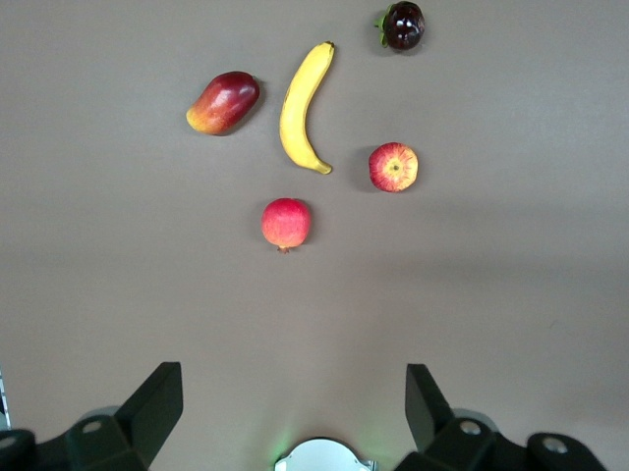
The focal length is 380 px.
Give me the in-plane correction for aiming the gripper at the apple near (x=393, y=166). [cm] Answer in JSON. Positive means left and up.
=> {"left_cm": -11.9, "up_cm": 13.4}
